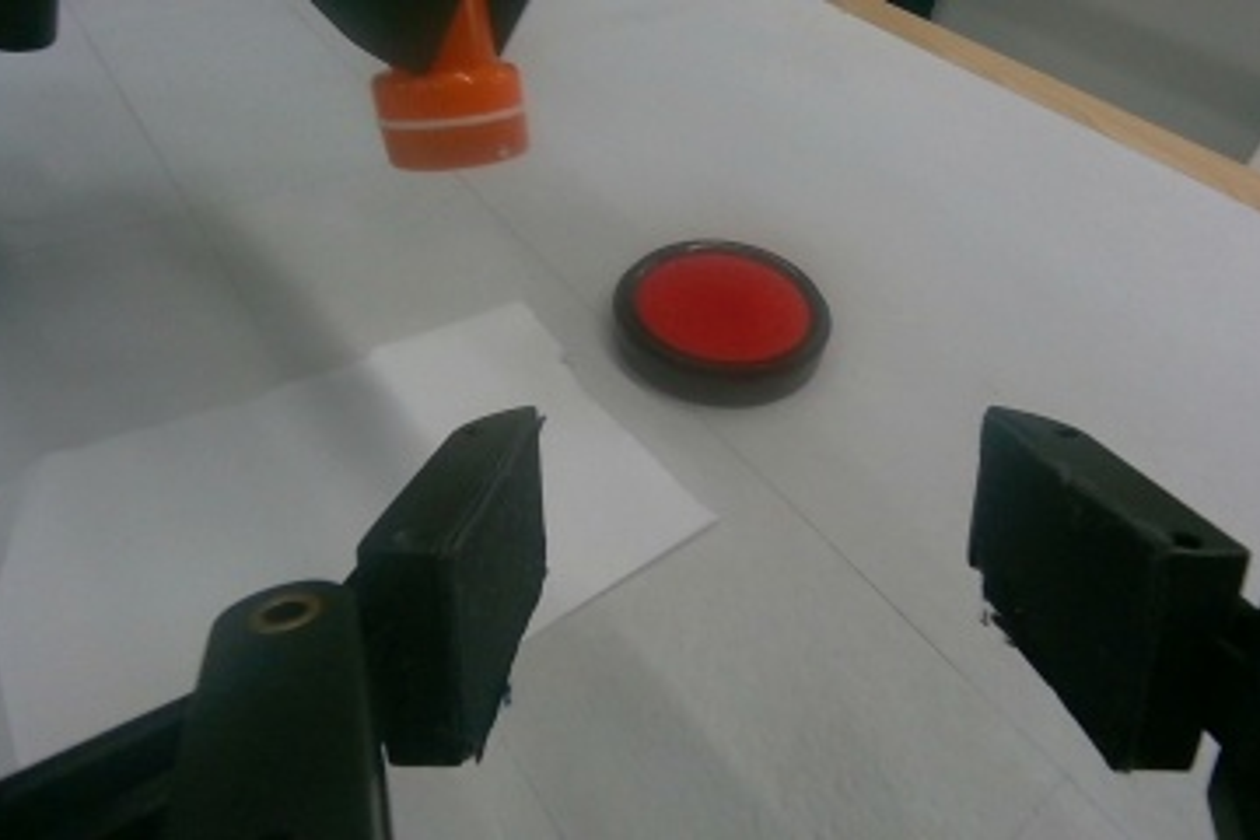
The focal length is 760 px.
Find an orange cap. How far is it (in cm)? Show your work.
Position in the image: (453, 120)
Edges: (376, 104), (516, 73)
Apparent size = √((516 − 376)² + (104 − 73)²) = 143 px
Physical size ≈ 2.4 cm
Depth = focal length × physical size / apparent size = 760 × 2.4 / 143 = 12.8 cm
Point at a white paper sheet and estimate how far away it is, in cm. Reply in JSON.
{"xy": [222, 502], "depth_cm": 18.7}
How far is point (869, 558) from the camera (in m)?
0.194
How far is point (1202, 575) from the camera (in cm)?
6.6
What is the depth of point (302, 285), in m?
0.246
